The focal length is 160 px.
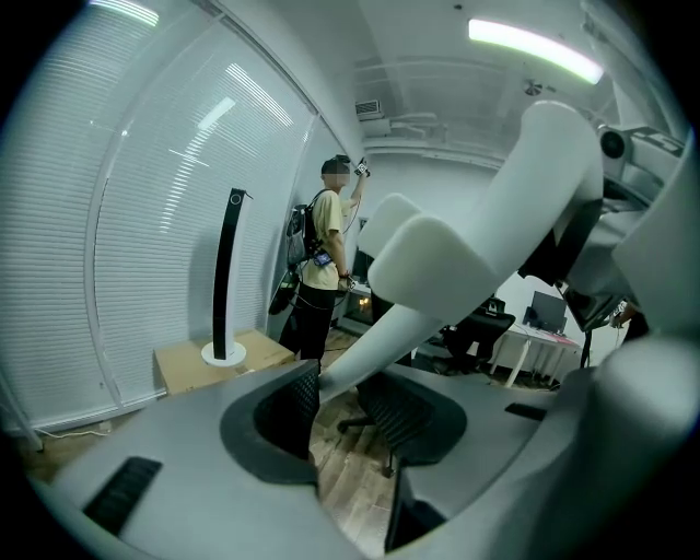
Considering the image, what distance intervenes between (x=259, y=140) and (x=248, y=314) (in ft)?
4.10

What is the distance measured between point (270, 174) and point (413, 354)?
2.11m

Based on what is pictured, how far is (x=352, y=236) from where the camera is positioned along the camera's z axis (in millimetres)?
2467

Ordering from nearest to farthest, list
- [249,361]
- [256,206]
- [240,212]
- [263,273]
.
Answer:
[240,212], [249,361], [256,206], [263,273]

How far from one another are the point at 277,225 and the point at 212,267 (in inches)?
22.65

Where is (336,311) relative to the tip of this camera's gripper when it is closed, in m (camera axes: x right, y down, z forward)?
(-0.159, 0.433, 2.427)

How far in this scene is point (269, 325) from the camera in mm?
1372

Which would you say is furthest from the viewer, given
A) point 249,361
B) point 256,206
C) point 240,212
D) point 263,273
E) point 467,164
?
point 467,164

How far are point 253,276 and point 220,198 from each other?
569 millimetres

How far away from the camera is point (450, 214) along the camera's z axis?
199.5 cm

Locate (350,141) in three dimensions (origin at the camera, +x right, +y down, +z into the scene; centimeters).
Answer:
(5.9, -179.5, 177.0)

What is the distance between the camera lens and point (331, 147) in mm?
1514

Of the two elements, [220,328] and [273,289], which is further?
[273,289]

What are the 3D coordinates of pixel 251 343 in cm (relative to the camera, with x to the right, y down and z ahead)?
(-59.5, 40.2, 91.6)

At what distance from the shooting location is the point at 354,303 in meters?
3.15

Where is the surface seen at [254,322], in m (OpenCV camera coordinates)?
(-0.727, 0.335, 1.194)

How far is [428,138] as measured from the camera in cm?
169.6

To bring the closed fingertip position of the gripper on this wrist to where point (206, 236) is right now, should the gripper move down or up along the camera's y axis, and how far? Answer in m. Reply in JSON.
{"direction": "up", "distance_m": 0.300}

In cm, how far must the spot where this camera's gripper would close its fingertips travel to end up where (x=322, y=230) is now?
100.6

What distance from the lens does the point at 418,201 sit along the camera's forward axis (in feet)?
7.08

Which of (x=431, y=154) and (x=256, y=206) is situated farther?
(x=431, y=154)

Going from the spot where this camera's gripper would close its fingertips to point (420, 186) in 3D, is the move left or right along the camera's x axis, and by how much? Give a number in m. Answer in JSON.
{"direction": "right", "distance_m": 1.090}

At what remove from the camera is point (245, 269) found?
3.424 feet

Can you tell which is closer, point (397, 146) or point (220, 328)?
point (220, 328)

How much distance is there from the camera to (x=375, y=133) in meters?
1.98

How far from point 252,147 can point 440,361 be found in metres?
2.88

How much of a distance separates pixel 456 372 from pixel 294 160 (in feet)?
9.03
